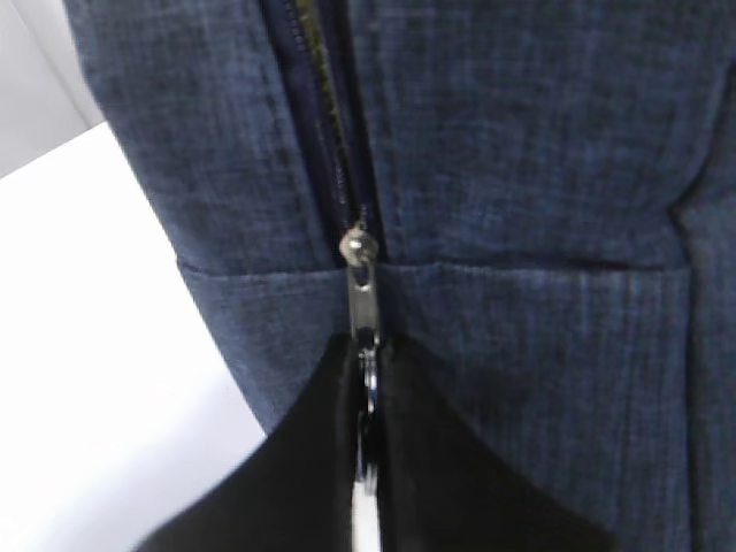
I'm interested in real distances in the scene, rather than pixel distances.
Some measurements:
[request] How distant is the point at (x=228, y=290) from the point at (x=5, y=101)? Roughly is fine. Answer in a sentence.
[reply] A straight line from the point at (x=5, y=101) to the point at (x=228, y=290) would be 86 centimetres long.
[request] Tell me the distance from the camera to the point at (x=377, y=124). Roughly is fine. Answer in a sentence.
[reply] The point at (x=377, y=124) appears at a camera distance of 8 centimetres.
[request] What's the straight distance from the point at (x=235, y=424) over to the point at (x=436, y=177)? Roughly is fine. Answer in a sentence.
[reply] The 3D distance between the point at (x=235, y=424) and the point at (x=436, y=177) comes to 16 centimetres.
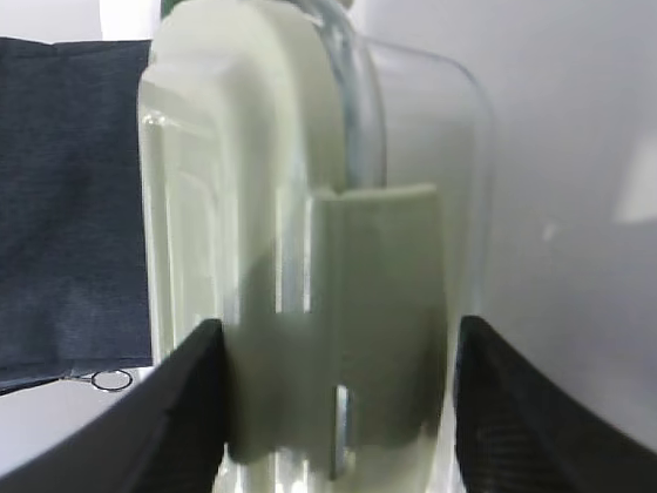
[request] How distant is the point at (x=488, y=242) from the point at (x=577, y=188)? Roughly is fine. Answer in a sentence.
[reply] A straight line from the point at (x=577, y=188) to the point at (x=488, y=242) would be 3 centimetres long.
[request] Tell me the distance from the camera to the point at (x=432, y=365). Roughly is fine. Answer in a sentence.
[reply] The point at (x=432, y=365) appears at a camera distance of 10 centimetres.
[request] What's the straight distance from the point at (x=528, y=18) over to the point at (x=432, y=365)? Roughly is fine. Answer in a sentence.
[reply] The 3D distance between the point at (x=528, y=18) and the point at (x=432, y=365) comes to 7 centimetres.
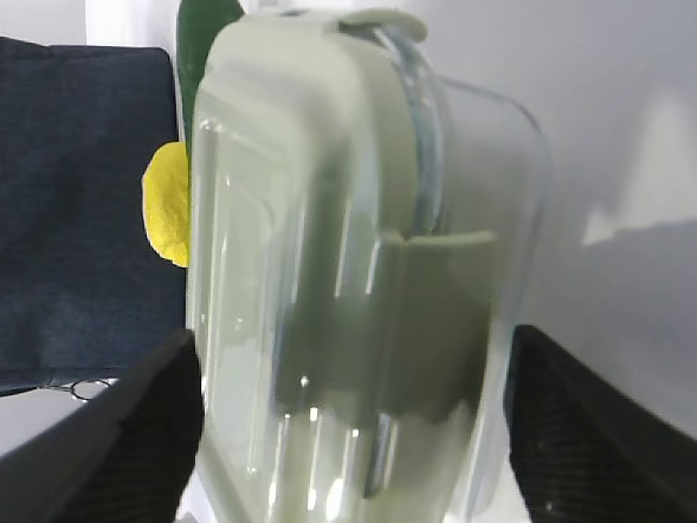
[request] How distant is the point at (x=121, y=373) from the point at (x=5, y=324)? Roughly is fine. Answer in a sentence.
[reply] A straight line from the point at (x=5, y=324) to the point at (x=121, y=373) would be 8 centimetres long.
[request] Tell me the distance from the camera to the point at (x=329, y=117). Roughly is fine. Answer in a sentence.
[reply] The point at (x=329, y=117) appears at a camera distance of 10 centimetres.
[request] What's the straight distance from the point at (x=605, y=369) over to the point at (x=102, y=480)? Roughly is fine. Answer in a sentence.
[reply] The 3D distance between the point at (x=605, y=369) and the point at (x=102, y=480) comes to 10 centimetres.
